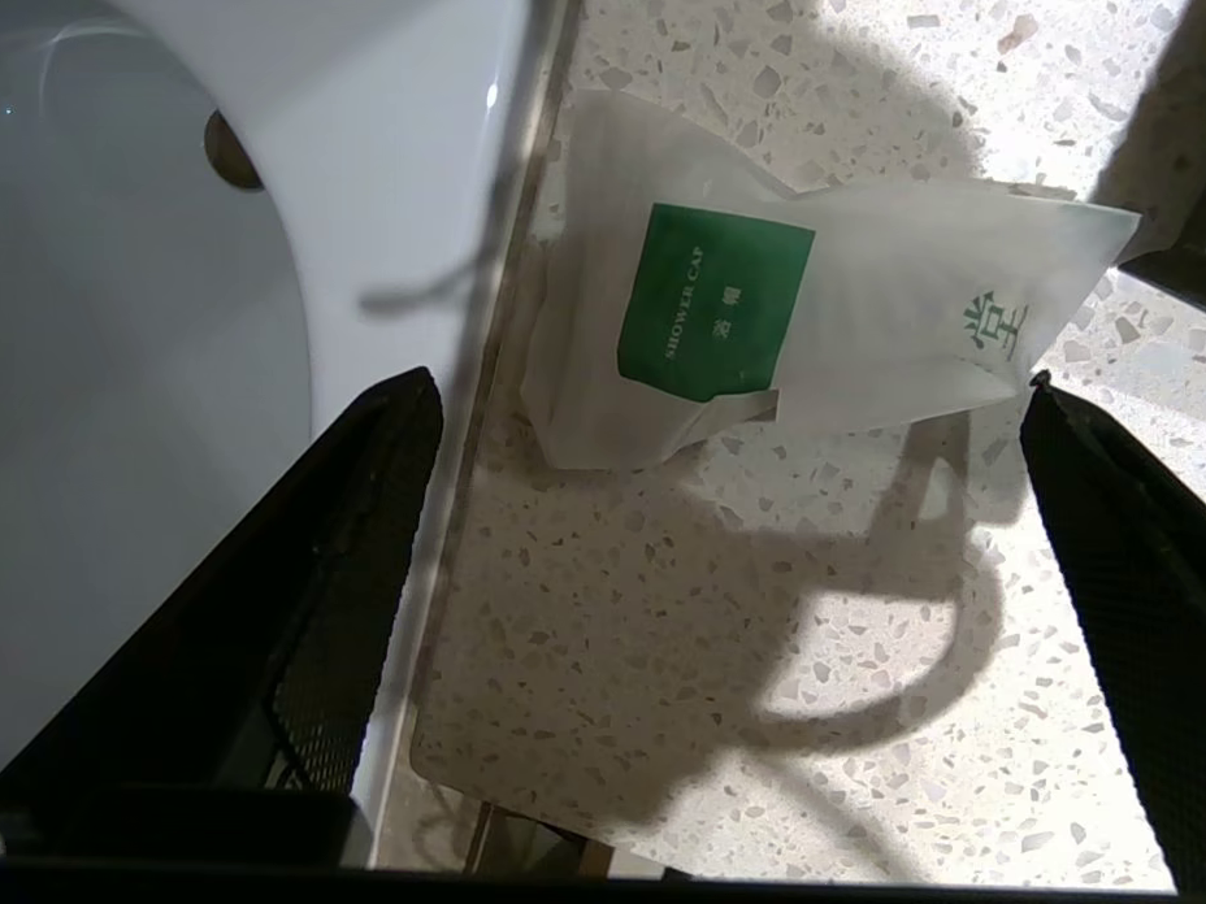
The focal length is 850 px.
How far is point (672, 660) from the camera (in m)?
0.19
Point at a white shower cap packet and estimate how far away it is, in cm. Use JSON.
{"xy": [816, 307], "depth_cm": 12.3}
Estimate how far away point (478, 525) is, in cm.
18.3
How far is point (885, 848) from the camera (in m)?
0.20
